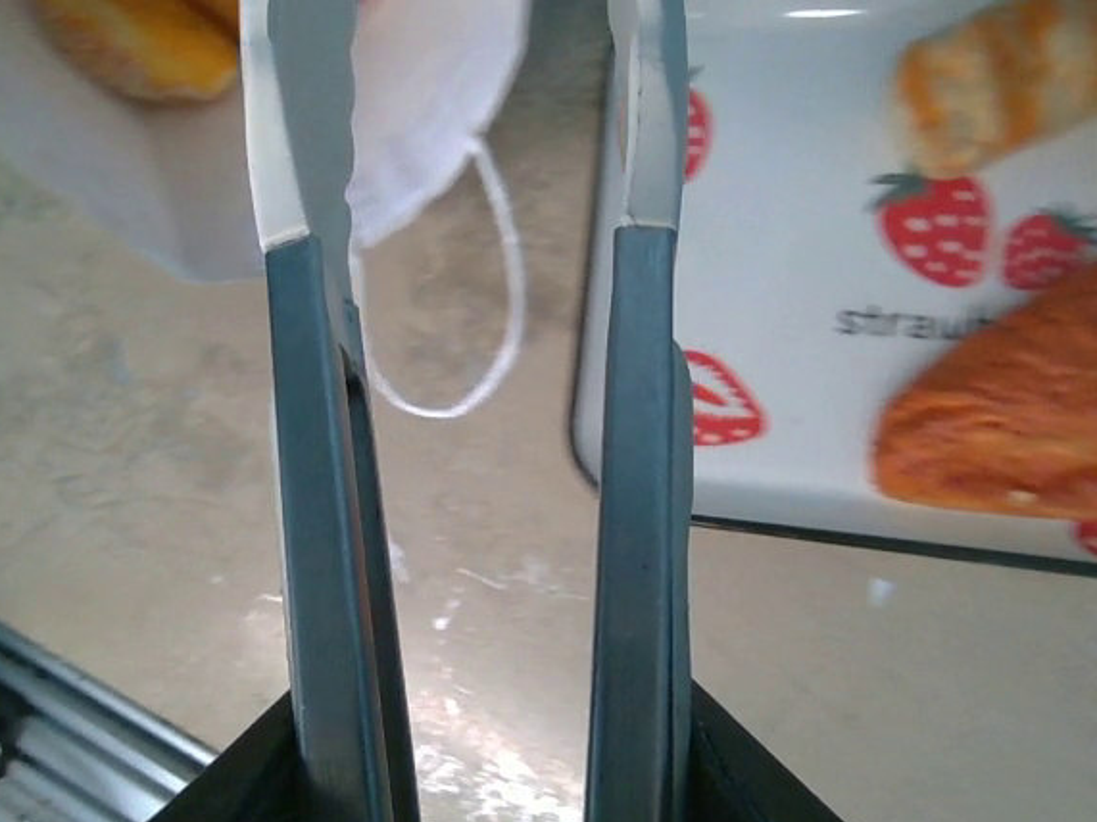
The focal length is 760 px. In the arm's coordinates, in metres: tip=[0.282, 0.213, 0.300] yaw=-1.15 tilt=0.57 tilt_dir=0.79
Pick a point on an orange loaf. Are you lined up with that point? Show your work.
Orange loaf: at (992, 433)
Going straight down, the gripper lands at: (494, 712)
Gap right in the picture ~ 0.149 m
Gap up in the picture ~ 0.049 m
Picture right, in the arm's axes = (cos(yaw), sin(yaw)) = (cos(-1.15), sin(-1.15)) = (0.408, -0.913)
Picture up, in the arm's axes = (-sin(yaw), cos(yaw)) = (0.913, 0.408)
Move = gap right * picture right + gap up * picture up = 0.149 * (0.408, -0.913) + 0.049 * (0.913, 0.408) = (0.106, -0.116) m
New position = tip + move = (0.282, 0.213) + (0.106, -0.116) = (0.388, 0.097) m
Length of the move = sqrt(0.106**2 + (-0.116)**2) = 0.157 m
Lined up (within 0.02 m)? 0.157 >= 0.02, so no
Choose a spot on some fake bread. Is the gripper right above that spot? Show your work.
Fake bread: at (1001, 81)
Going straight down, the gripper lands at: (494, 712)
Gap right in the picture ~ 0.154 m
Gap up in the picture ~ 0.191 m
Picture right, in the arm's axes = (cos(yaw), sin(yaw)) = (cos(-1.15), sin(-1.15)) = (0.408, -0.913)
Picture up, in the arm's axes = (-sin(yaw), cos(yaw)) = (0.913, 0.408)
Move = gap right * picture right + gap up * picture up = 0.154 * (0.408, -0.913) + 0.191 * (0.913, 0.408) = (0.237, -0.063) m
New position = tip + move = (0.282, 0.213) + (0.237, -0.063) = (0.519, 0.150) m
Length of the move = sqrt(0.237**2 + (-0.063)**2) = 0.245 m
Lined up (within 0.02 m)? 0.245 >= 0.02, so no
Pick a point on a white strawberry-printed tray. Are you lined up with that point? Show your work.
White strawberry-printed tray: at (834, 269)
Going straight down, the gripper lands at: (494, 712)
Gap right in the picture ~ 0.098 m
Gap up in the picture ~ 0.131 m
Picture right, in the arm's axes = (cos(yaw), sin(yaw)) = (cos(-1.15), sin(-1.15)) = (0.408, -0.913)
Picture up, in the arm's axes = (-sin(yaw), cos(yaw)) = (0.913, 0.408)
Move = gap right * picture right + gap up * picture up = 0.098 * (0.408, -0.913) + 0.131 * (0.913, 0.408) = (0.160, -0.036) m
New position = tip + move = (0.282, 0.213) + (0.160, -0.036) = (0.442, 0.177) m
Length of the move = sqrt(0.160**2 + (-0.036)**2) = 0.164 m
Lined up (within 0.02 m)? 0.164 >= 0.02, so no
